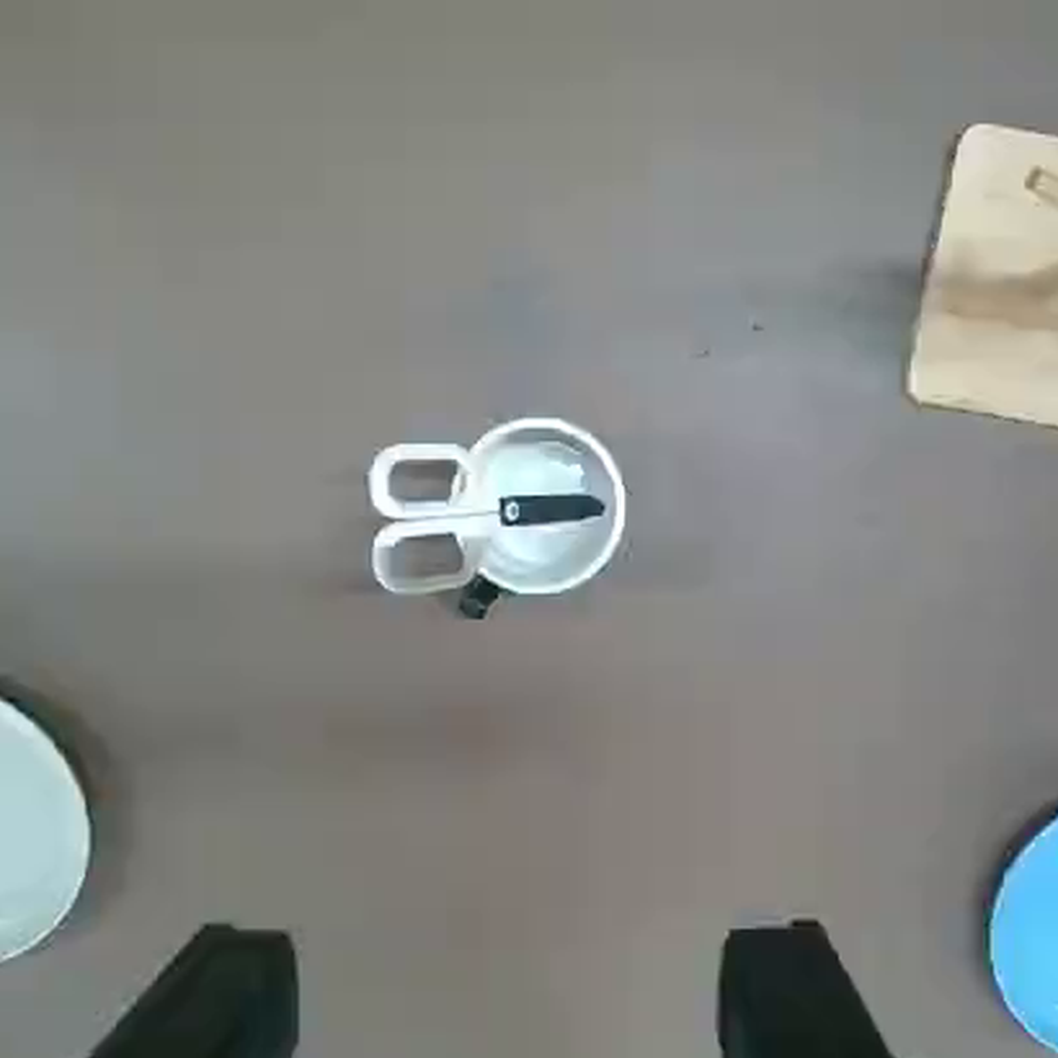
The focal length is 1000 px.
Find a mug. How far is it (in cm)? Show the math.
Position in the image: (532, 452)
Edge pixels: (480, 440), (512, 592)
Apparent size = √((512 - 480)² + (592 - 440)²) = 155 px
Real size ≈ 8.6 cm
Distance from the camera = focal length × real size / apparent size = 1000 × 8.6 / 155 = 55.5 cm
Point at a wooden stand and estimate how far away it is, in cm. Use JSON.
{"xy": [1048, 329], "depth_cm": 59.3}
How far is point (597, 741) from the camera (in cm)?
65.7
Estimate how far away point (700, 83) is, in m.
0.583
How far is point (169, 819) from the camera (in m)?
0.672
